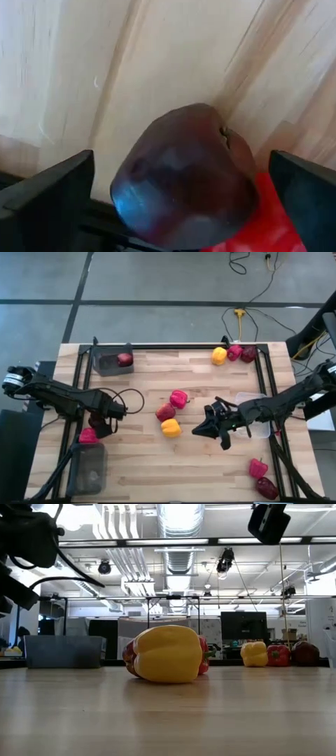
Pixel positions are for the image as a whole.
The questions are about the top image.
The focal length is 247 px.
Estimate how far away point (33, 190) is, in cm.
6.8
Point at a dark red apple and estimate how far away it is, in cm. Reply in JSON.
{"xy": [183, 177], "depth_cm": 10.4}
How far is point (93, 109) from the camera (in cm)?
15.1
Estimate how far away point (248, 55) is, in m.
0.13
